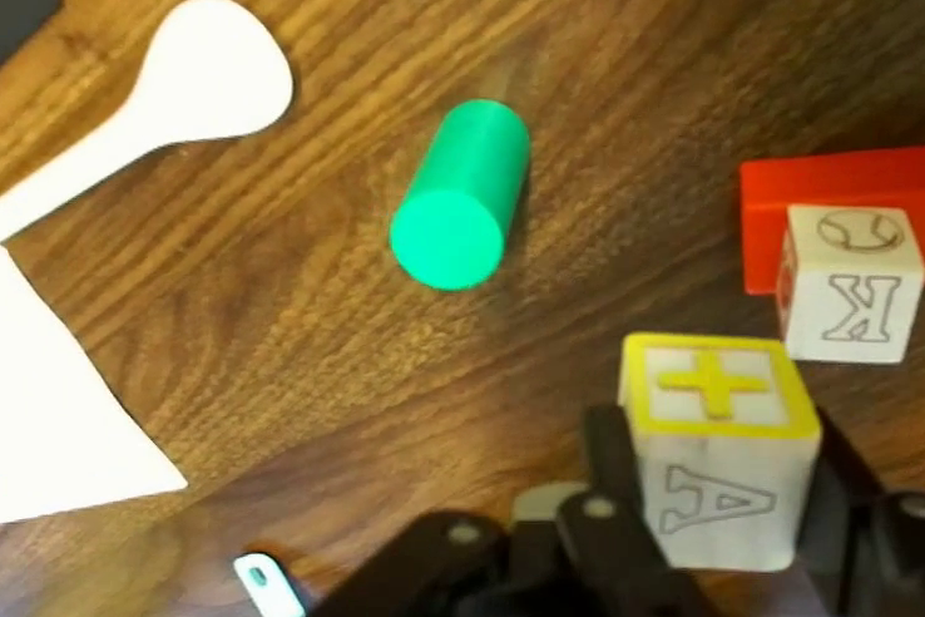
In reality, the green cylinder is 1 inch wide.
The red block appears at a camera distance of 10 inches.
